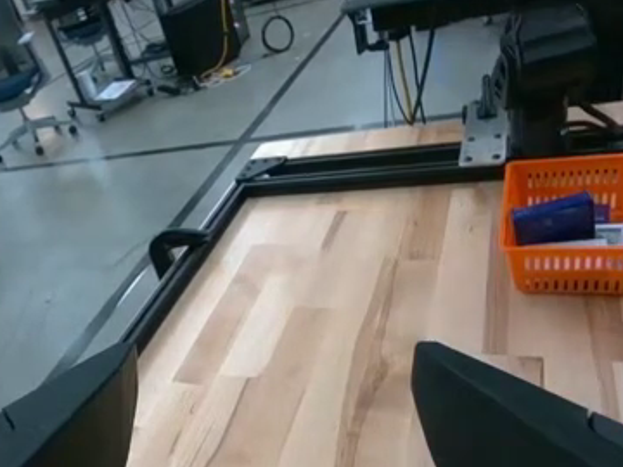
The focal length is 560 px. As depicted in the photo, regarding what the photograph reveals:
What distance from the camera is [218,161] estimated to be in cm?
333.3

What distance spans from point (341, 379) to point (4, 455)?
428mm

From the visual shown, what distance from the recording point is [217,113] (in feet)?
13.422

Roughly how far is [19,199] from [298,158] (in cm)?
336.0

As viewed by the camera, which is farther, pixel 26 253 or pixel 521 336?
pixel 26 253

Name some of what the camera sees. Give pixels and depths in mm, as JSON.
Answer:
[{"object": "dark blue clock", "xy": [556, 220], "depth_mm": 507}, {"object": "orange bin", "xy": [584, 270], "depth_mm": 480}]

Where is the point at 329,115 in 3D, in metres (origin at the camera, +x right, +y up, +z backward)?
(0.097, 0.727, -3.554)

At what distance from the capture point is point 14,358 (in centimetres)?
210.3

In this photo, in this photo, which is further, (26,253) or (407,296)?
(26,253)

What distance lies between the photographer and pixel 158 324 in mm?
578

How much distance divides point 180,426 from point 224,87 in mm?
4418

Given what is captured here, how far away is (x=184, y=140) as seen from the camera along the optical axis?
3.760 metres

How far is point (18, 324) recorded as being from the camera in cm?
230.9

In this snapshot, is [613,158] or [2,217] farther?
[2,217]

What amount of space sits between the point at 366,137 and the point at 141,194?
2.580 m

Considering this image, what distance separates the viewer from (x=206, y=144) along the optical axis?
363.0 centimetres

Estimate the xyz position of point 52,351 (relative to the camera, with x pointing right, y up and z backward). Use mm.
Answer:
(-1027, -470, -2084)

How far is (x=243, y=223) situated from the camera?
0.731 m
